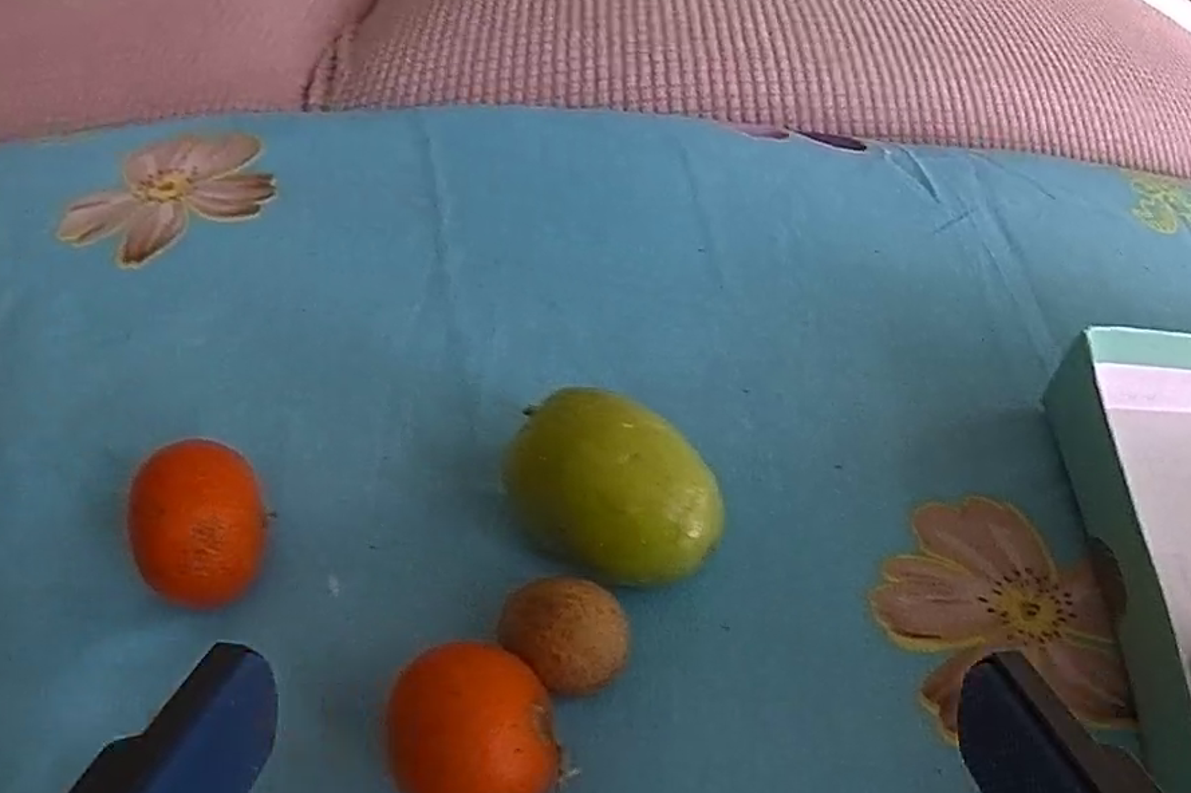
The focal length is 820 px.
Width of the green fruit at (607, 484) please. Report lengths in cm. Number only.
5.0
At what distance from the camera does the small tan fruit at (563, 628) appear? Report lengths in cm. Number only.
16.1
